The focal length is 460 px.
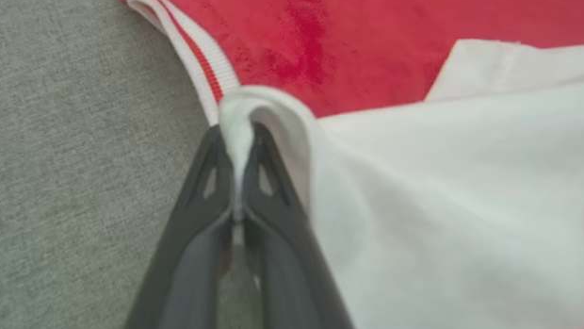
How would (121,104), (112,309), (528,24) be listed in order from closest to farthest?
1. (112,309)
2. (121,104)
3. (528,24)

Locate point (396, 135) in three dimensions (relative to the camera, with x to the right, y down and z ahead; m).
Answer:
(0.027, -0.008, 0.126)

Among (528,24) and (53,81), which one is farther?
(528,24)

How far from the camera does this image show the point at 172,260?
0.070 m

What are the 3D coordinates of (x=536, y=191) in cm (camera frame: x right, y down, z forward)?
(6.4, 0.7, 13.3)

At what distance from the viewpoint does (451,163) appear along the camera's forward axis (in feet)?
0.421

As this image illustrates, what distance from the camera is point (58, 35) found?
0.148m

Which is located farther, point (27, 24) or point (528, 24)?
point (528, 24)

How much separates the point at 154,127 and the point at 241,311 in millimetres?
59

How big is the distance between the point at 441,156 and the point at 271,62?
0.187 feet

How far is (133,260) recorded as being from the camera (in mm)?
122

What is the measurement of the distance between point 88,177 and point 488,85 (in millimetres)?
125

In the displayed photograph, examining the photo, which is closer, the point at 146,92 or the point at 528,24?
the point at 146,92

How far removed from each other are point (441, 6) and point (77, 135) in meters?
0.135

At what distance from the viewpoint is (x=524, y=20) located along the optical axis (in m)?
0.173

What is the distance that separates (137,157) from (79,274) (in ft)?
0.118

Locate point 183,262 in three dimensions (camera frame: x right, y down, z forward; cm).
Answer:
(-1.6, 1.5, 7.0)

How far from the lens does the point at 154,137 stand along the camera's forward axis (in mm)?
136

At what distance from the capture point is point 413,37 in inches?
6.38

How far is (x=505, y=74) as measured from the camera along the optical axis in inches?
6.00

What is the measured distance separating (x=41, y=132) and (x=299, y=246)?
0.325ft

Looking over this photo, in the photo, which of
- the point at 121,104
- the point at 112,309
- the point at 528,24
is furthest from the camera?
the point at 528,24

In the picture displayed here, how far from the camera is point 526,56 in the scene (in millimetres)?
157
